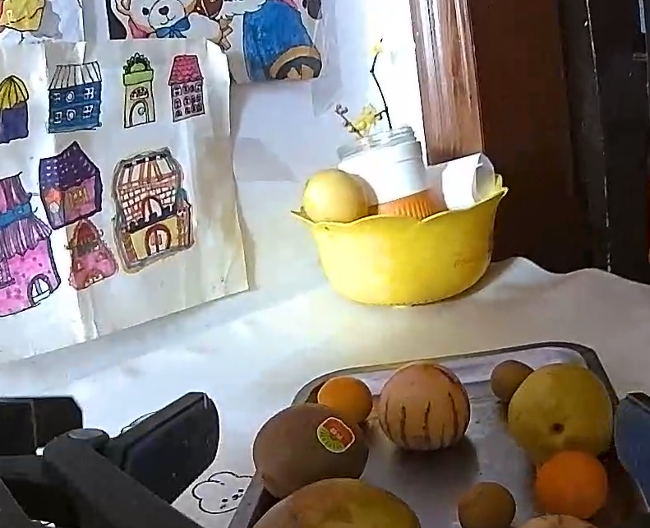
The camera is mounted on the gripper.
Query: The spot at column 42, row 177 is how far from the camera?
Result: 486 millimetres.
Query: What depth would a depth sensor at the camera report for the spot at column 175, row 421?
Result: 113 millimetres.
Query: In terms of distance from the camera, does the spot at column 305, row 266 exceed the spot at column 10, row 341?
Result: Yes.
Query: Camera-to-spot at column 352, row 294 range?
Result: 599 millimetres.
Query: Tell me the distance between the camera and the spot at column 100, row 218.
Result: 528 millimetres.
